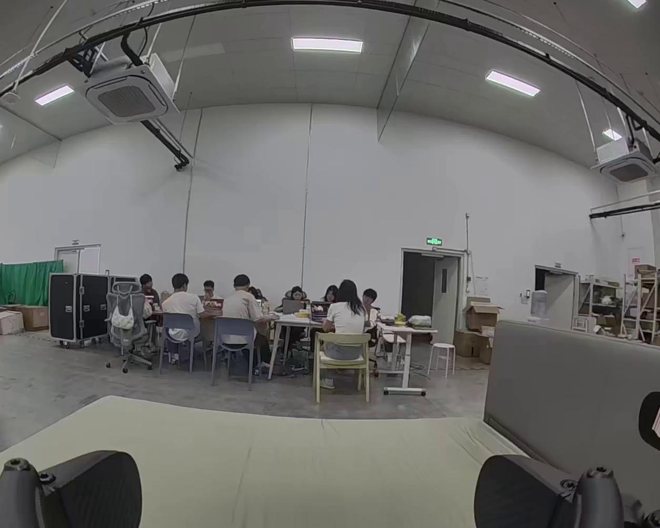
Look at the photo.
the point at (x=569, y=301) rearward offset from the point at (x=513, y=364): 5.96 metres
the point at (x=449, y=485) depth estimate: 0.73 metres
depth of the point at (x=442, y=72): 5.16 metres
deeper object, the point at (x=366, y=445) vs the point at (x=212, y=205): the point at (x=212, y=205)
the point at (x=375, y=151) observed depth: 6.69 metres
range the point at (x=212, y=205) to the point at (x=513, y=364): 6.43 metres
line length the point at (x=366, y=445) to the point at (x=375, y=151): 6.64 metres
